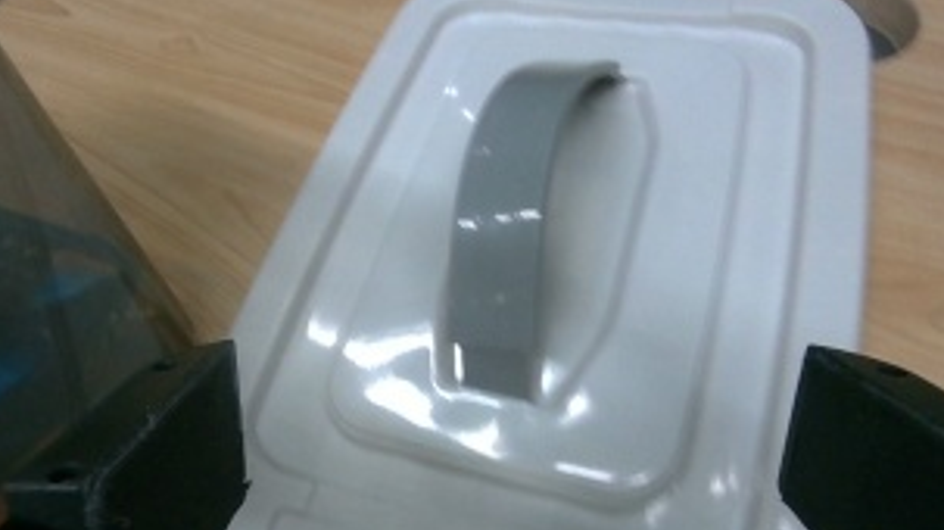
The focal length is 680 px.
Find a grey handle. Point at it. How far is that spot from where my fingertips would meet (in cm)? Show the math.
Where the fingertips would meet: at (497, 387), depth ≈ 11.2 cm
Grey handle: at (493, 288), depth ≈ 17.0 cm
Forward = object depth - fingertip depth = 17.0 - 11.2 = 5.8 cm
Right of the fingertips ≈ 0.4 cm
Down from the fingertips ≈ -2.2 cm
Distance = sqrt(forward^2 + right^2 + down^2) = sqrt(5.8^2 + 0.4^2 + (-2.2)^2) = 6.2 cm
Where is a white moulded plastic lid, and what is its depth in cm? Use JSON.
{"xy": [562, 522], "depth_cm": 16.8}
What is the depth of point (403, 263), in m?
0.21
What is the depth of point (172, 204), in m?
0.25
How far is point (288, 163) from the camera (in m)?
0.25
